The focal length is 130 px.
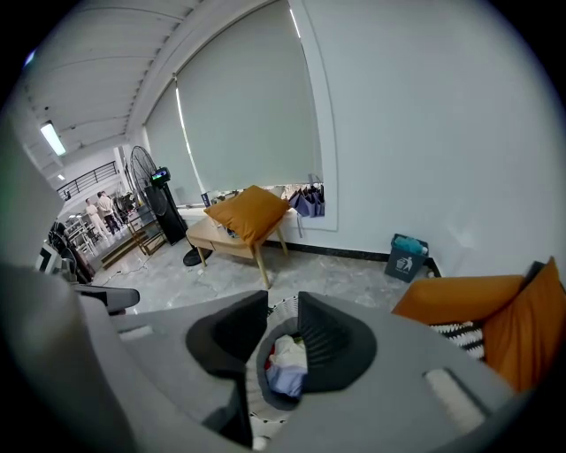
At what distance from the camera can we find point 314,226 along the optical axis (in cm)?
109.5

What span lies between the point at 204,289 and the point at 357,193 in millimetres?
1473

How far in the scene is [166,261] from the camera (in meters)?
1.521

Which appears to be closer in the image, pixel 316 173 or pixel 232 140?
pixel 316 173

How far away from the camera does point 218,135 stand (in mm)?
1177

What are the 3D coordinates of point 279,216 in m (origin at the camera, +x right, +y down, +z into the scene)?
(-0.039, -0.077, 0.957)

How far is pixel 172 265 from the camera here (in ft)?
4.665

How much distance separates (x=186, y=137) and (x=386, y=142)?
220.1 centimetres

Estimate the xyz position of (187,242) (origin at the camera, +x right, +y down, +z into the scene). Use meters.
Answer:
(-1.609, 0.261, 1.918)

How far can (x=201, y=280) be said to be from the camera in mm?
1158

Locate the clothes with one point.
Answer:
(286, 363)

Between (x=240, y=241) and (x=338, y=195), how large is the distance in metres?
0.732

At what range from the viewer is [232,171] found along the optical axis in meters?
1.358

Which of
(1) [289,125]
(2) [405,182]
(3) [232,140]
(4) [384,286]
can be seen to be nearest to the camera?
(2) [405,182]

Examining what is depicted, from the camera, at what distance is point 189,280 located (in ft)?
3.855

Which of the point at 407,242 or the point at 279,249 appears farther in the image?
the point at 279,249

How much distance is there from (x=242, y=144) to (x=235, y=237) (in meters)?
0.910

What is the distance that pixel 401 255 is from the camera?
0.714 meters
